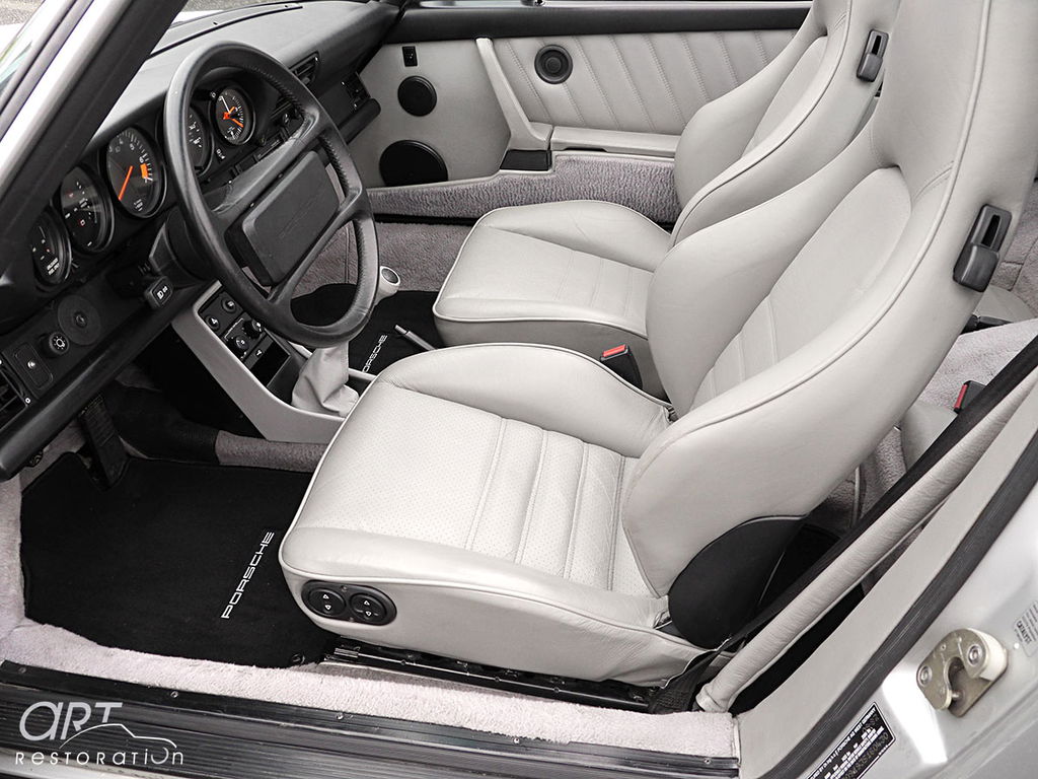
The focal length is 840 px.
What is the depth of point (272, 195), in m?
1.036
